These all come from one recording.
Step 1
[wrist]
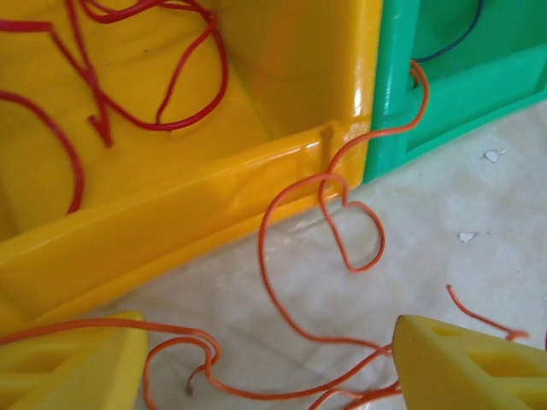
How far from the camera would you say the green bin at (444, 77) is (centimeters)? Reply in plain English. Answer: 12.1cm from the camera.
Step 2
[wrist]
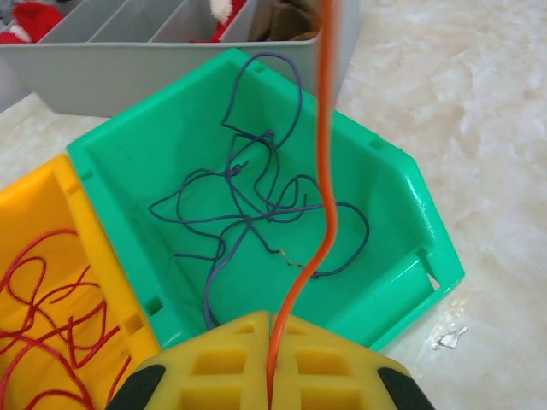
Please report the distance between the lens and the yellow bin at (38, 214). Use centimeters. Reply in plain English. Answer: The camera is 19.4cm from the yellow bin at (38, 214).
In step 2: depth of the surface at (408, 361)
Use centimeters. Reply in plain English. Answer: 16.5cm, roughly.
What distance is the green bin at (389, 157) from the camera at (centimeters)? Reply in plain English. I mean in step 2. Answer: Maybe 14.1cm.
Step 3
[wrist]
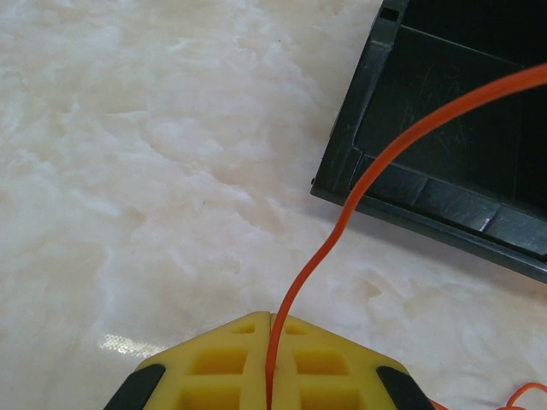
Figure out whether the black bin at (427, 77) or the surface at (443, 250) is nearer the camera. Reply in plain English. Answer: It's the surface at (443, 250).
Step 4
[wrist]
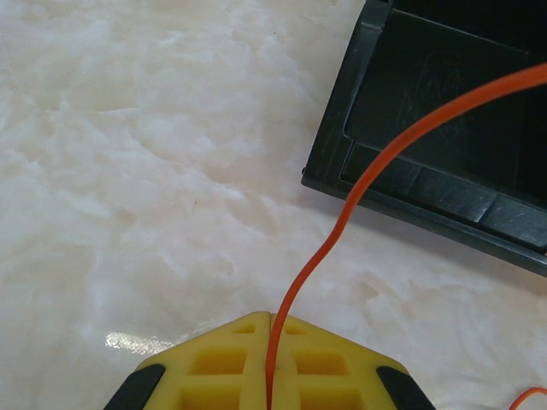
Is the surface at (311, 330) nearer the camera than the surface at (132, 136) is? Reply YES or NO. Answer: YES
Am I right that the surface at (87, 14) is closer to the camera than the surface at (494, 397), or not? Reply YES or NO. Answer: NO
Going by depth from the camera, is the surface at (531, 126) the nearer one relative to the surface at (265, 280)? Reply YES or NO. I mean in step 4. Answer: NO
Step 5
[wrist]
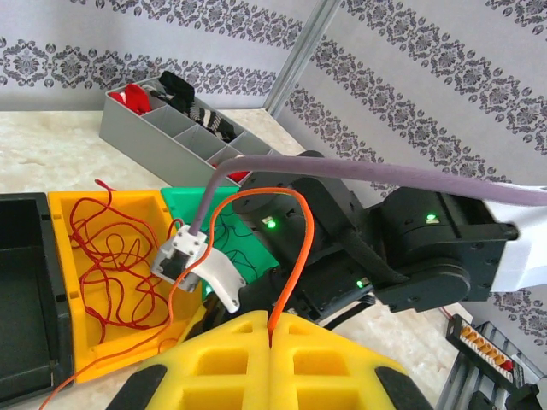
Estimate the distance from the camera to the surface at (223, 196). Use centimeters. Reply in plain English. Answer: That's 47.4cm.
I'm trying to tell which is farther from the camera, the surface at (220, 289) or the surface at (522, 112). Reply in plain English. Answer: The surface at (522, 112) is further away.
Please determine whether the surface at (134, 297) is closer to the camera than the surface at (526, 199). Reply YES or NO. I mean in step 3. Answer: YES
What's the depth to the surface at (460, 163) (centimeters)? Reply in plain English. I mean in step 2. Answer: The depth is 22.2cm.
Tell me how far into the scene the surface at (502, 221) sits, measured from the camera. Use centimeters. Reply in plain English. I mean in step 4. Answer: 13.2cm or so.
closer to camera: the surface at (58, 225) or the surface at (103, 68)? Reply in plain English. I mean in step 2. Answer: The surface at (58, 225) sits closer.
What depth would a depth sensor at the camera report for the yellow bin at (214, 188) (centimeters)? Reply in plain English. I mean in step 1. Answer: The depth is 9.0cm.
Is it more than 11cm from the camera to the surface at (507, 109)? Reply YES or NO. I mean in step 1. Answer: YES
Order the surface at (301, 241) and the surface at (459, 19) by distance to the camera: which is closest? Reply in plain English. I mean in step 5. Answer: It looks like the surface at (301, 241) is nearer.
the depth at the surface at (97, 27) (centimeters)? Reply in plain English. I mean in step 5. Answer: I'd say 50.7cm.
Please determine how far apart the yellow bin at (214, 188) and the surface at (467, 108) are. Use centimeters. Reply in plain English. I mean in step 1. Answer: ~10.5cm
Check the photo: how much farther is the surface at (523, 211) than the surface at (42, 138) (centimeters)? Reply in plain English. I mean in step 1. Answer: About 5.3cm further away.
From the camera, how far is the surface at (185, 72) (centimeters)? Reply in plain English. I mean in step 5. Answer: The surface at (185, 72) sits about 67.6cm away.
